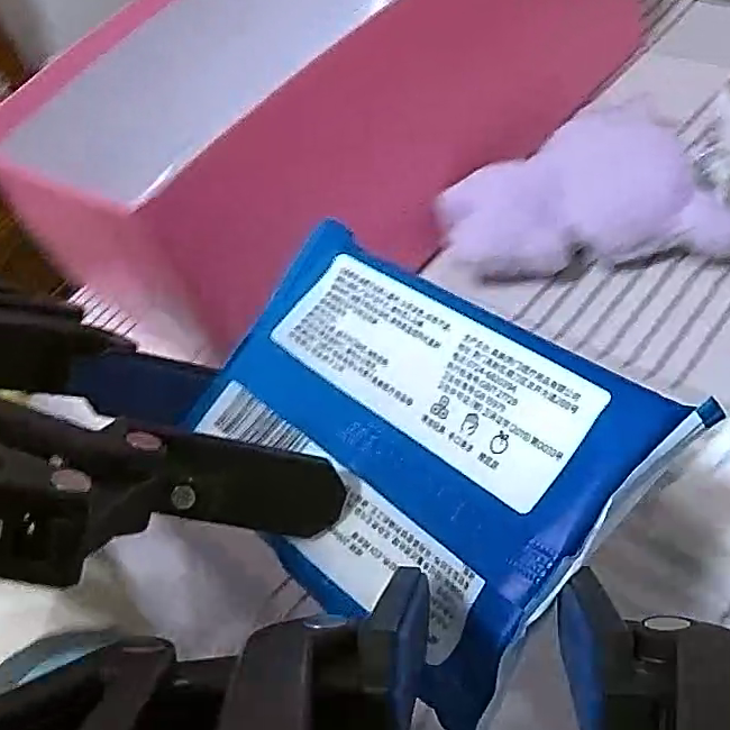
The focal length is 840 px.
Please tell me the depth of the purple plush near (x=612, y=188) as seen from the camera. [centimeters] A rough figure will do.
That's 30 cm.

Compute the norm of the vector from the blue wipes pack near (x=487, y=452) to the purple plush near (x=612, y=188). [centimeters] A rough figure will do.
~17 cm

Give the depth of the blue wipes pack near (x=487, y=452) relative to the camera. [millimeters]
Depth: 161 mm.

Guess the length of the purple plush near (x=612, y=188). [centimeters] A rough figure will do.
10 cm or so.

